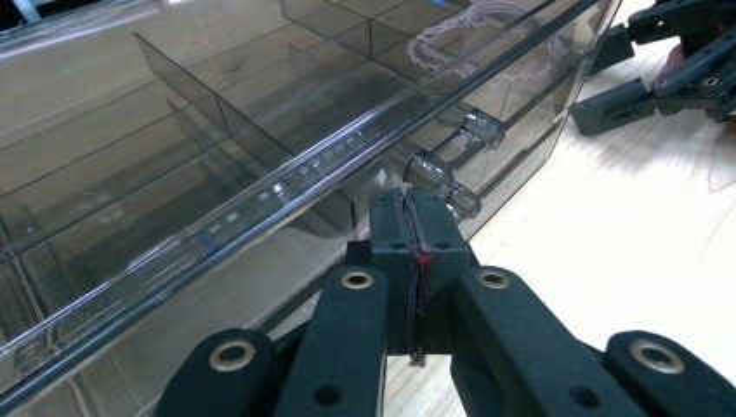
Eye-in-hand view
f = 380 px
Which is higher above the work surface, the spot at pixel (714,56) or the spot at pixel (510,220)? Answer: the spot at pixel (714,56)
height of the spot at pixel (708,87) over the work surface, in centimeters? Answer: 5.6 centimeters
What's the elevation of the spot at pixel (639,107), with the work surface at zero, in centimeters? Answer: 3.0 centimeters
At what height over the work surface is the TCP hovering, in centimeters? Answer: 6.9 centimeters
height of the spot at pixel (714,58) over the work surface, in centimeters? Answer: 5.9 centimeters
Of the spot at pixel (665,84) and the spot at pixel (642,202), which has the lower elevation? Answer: the spot at pixel (642,202)
